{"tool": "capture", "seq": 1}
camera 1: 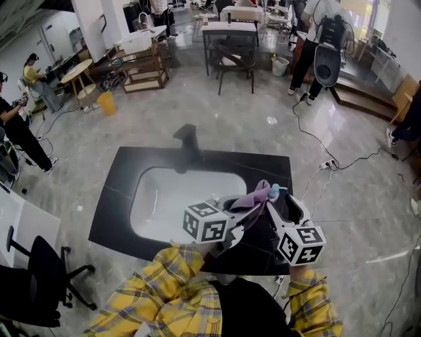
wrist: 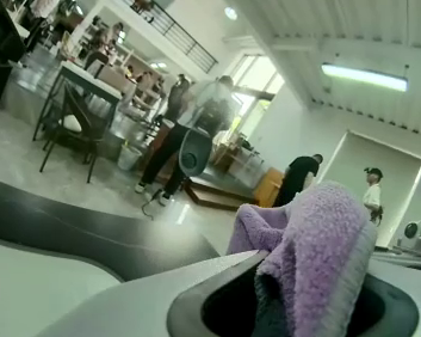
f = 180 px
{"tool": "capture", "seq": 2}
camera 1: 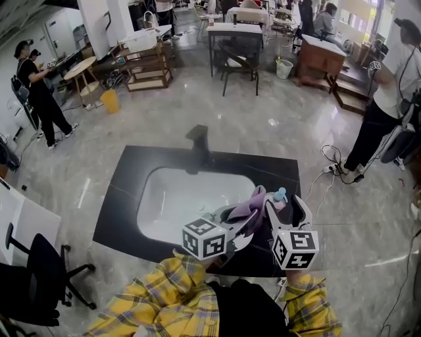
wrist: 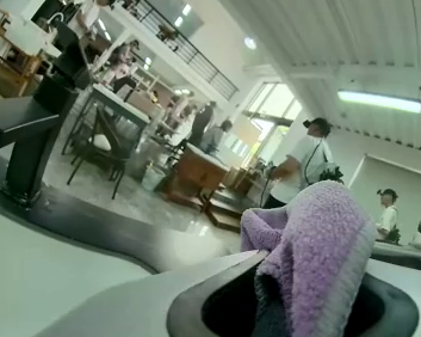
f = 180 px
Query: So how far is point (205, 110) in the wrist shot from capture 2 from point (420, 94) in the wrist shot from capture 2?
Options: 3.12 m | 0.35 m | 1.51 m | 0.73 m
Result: 3.12 m
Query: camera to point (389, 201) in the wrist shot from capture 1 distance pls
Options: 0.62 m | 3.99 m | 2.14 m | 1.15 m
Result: 2.14 m
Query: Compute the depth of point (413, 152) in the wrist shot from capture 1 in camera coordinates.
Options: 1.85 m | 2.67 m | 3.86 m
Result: 1.85 m
